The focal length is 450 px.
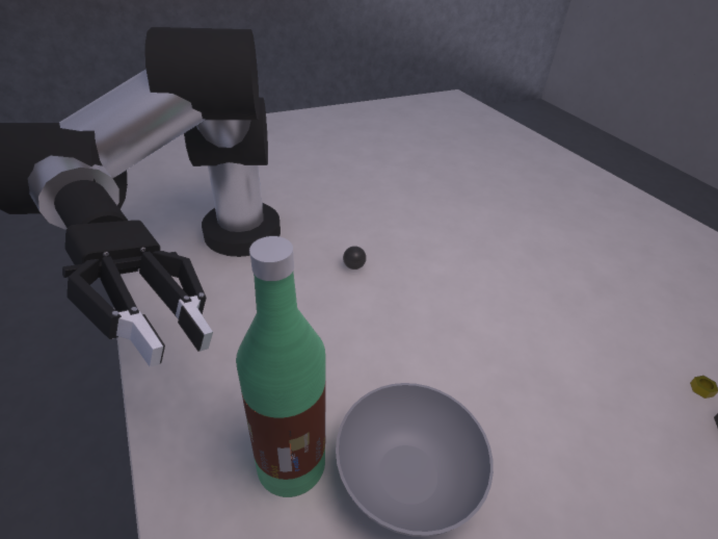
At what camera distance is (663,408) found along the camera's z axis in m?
0.588

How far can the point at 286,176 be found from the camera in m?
1.005

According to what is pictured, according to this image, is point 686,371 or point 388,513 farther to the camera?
point 686,371

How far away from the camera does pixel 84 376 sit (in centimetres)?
159.4

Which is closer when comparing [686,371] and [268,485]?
[268,485]

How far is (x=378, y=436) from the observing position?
1.733ft

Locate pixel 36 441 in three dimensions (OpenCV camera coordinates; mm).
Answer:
(-987, 526, 1408)

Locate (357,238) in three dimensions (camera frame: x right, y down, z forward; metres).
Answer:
(-0.002, -0.057, 0.839)

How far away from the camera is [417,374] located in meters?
0.611

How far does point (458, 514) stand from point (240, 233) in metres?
0.537

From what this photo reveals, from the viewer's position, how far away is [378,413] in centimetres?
53.1

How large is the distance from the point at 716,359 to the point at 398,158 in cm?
73.2

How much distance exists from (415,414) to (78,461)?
50.68 inches

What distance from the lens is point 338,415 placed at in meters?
0.559

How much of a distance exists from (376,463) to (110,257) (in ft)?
1.148

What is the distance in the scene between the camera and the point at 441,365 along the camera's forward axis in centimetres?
62.4

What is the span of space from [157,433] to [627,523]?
522 mm

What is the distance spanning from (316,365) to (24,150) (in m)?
0.394

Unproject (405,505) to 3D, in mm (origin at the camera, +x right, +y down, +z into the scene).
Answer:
(49, 245, 478)

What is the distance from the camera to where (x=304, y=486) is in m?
0.478
